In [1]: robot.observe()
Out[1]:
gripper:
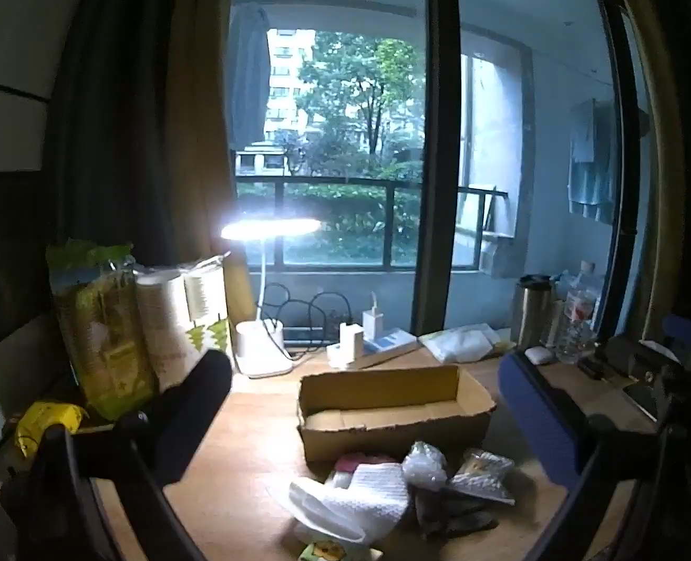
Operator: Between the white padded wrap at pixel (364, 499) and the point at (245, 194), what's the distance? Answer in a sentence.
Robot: The distance is about 646 millimeters.
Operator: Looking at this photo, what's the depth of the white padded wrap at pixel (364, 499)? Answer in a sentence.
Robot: It's 263 millimeters away.
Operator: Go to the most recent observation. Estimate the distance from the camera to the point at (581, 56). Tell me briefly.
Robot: Estimated at 762 millimeters.
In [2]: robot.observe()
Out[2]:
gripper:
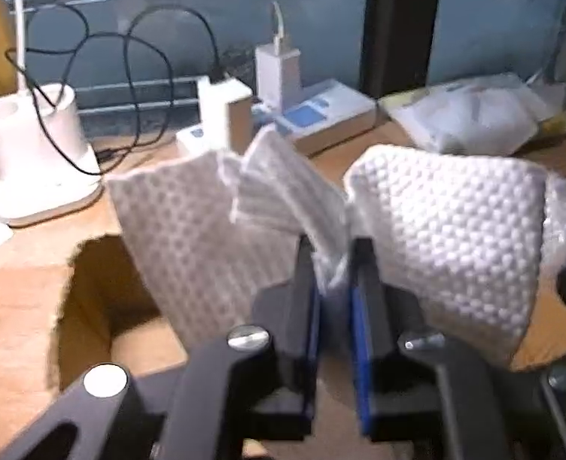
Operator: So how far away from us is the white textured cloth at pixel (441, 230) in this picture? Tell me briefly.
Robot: 131 millimeters or so.
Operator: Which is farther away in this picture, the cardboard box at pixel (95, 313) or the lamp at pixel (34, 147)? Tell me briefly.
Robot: the lamp
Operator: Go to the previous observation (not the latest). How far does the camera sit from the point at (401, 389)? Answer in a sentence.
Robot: The camera is 484 millimeters from the point at (401, 389).
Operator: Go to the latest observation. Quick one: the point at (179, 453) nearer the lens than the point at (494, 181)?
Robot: yep
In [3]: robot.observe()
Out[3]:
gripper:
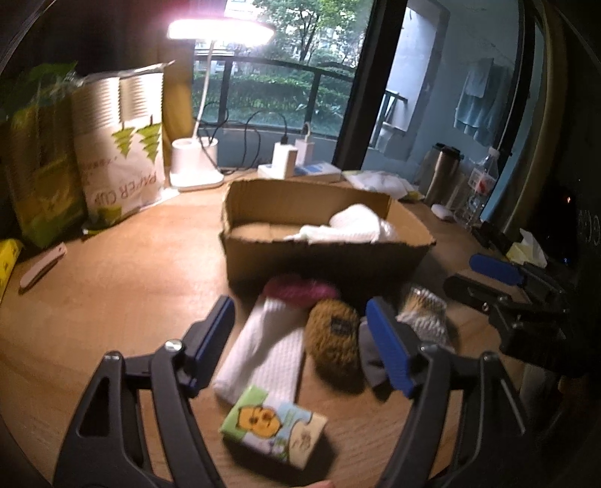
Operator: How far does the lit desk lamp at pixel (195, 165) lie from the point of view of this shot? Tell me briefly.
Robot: 380 millimeters from the camera.
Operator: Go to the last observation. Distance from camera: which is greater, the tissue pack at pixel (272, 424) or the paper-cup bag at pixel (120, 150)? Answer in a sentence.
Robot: The paper-cup bag is more distant.
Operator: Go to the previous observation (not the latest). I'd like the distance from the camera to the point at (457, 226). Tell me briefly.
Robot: 130 millimeters from the camera.
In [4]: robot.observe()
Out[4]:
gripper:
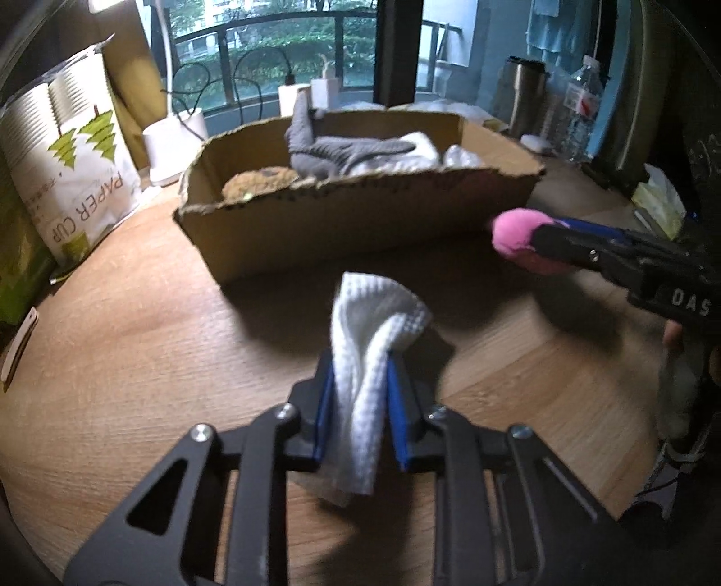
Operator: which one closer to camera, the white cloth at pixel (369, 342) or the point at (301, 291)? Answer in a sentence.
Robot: The white cloth at pixel (369, 342) is closer.
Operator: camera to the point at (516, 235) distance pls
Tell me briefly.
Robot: 134 millimeters.
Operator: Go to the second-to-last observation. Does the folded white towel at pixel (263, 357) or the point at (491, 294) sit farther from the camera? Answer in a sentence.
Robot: The folded white towel at pixel (263, 357) is the more distant one.
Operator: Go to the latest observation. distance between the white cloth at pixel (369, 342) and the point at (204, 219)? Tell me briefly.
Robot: About 102 millimeters, straight-line.
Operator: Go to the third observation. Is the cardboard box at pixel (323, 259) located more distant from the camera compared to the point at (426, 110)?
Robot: nope
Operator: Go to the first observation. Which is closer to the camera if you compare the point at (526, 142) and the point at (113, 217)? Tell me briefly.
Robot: The point at (113, 217), I think.
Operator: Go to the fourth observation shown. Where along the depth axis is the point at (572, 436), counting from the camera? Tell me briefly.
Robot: Estimated at 110 millimeters.
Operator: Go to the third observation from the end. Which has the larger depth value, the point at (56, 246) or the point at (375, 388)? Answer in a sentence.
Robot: The point at (56, 246) is the farther one.
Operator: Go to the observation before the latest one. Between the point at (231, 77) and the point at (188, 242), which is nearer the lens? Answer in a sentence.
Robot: The point at (188, 242) is closer to the camera.
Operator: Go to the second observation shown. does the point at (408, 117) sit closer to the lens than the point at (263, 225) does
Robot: nope
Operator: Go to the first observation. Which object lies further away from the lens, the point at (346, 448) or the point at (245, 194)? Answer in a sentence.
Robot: It would be the point at (245, 194).
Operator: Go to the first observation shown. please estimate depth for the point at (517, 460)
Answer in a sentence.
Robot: The depth is 346 millimeters.
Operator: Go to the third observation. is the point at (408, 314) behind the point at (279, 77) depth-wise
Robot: nope
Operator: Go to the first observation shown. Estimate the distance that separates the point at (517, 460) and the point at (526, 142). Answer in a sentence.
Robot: My estimate is 937 millimeters.
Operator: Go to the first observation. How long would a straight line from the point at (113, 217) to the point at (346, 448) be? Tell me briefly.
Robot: About 522 millimeters, straight-line.
